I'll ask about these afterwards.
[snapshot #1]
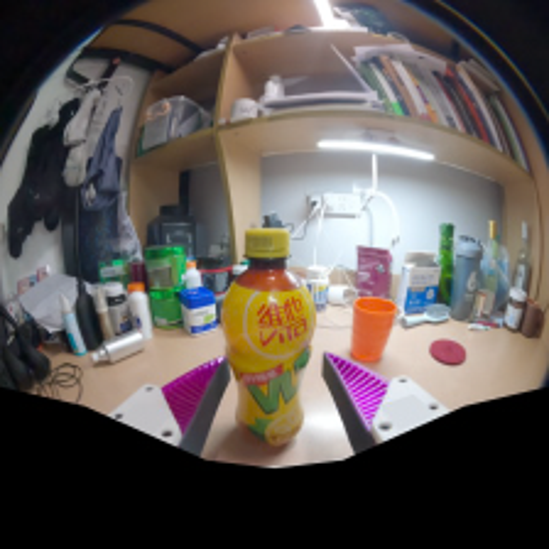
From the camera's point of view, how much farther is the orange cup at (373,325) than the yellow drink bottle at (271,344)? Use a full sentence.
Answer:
From the camera, the orange cup at (373,325) is more distant than the yellow drink bottle at (271,344) by 17.3 cm.
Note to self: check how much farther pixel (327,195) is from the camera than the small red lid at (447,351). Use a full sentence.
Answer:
The camera's distance to pixel (327,195) is greater than its distance to the small red lid at (447,351) by 42.1 cm.
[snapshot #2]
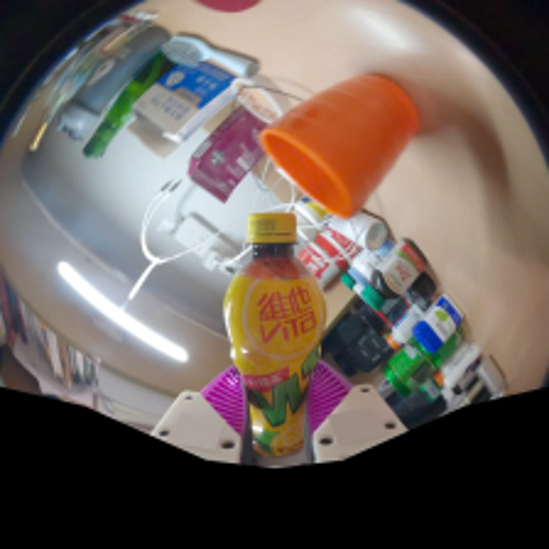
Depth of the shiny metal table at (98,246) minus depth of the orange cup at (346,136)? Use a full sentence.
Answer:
The shiny metal table at (98,246) is farther from the camera than the orange cup at (346,136) by 37.6 cm.
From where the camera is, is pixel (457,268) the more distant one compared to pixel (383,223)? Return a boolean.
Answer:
false
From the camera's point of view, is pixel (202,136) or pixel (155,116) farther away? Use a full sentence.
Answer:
Between pixel (155,116) and pixel (202,136), the one lying at greater depth is pixel (202,136).
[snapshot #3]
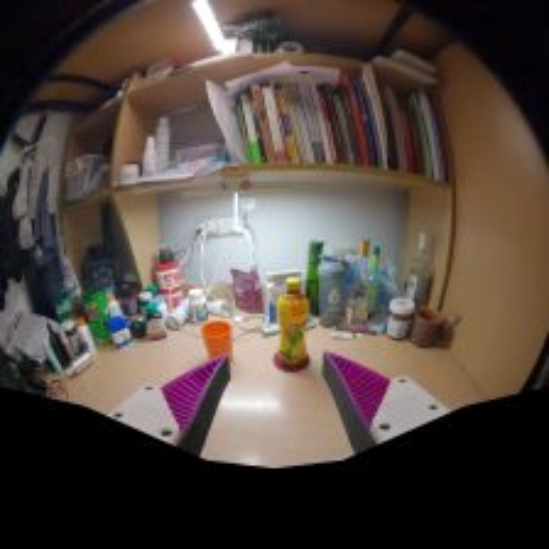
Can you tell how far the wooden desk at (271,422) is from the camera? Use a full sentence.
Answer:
The camera's distance to the wooden desk at (271,422) comes out to 32.8 cm.
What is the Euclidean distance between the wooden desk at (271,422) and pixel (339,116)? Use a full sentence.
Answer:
Measured point to point, the wooden desk at (271,422) and pixel (339,116) are 71.0 cm apart.
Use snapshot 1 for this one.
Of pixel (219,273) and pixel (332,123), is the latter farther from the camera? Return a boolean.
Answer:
false
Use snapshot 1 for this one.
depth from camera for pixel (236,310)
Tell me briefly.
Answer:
The z-distance from the camera to pixel (236,310) is 12.1 cm.
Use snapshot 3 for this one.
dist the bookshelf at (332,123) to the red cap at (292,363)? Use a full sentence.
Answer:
The straight-line distance between the bookshelf at (332,123) and the red cap at (292,363) is 60.8 cm.
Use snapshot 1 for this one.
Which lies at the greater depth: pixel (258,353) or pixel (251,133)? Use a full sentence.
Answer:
Looking at pixel (258,353) and pixel (251,133), the one further back is pixel (251,133).
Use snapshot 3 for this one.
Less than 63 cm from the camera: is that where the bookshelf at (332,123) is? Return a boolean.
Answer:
true
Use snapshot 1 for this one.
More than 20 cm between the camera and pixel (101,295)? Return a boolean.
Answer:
true
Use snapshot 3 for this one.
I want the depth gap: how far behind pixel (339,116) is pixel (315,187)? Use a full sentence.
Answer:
Pixel (315,187) is farther from the camera than pixel (339,116) by 36.4 cm.
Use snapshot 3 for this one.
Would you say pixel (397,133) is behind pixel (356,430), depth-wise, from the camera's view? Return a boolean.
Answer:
true
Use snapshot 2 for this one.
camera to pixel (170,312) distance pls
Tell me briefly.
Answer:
The distance from the camera to pixel (170,312) is 50.8 cm.
